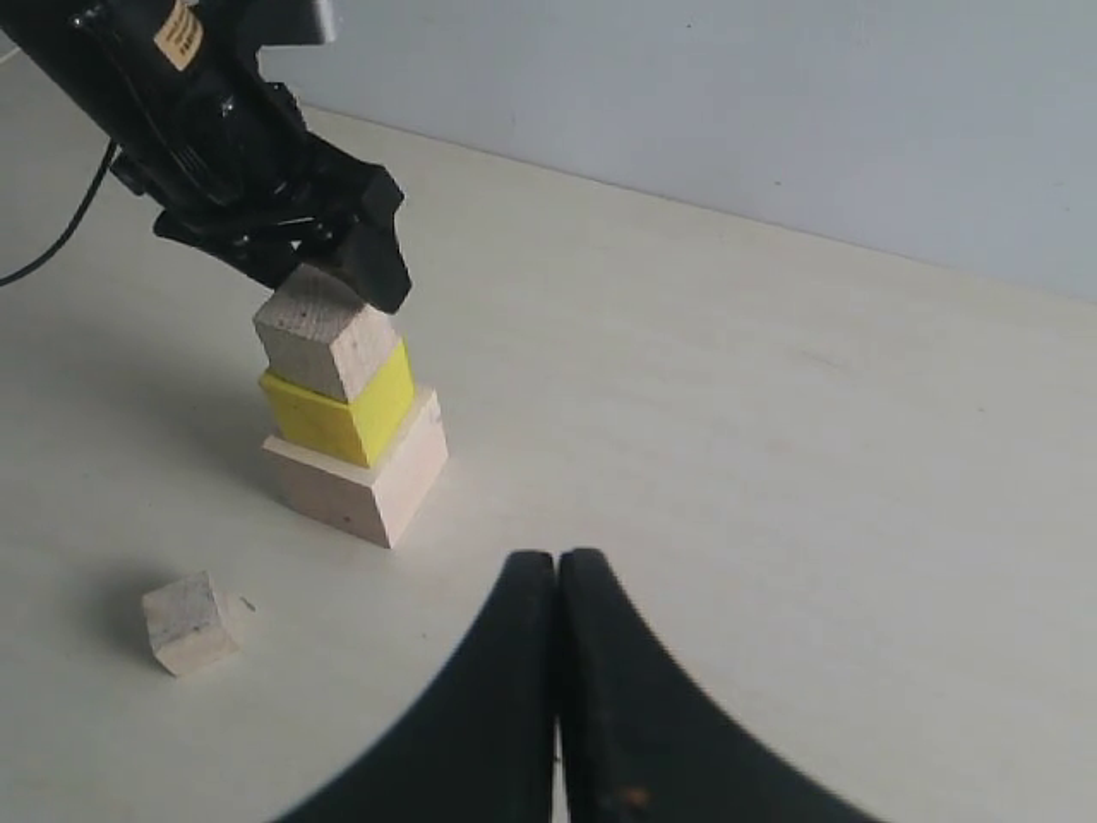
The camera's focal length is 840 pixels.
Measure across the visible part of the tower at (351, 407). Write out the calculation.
Actual span ≈ 10.1 cm
Opposite edges: (273, 414), (437, 400)
Span in pixels = √((437 - 273)² + (414 - 400)²) = 165 px
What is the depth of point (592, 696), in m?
0.08
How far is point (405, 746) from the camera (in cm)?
7.2
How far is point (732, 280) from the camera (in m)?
0.71
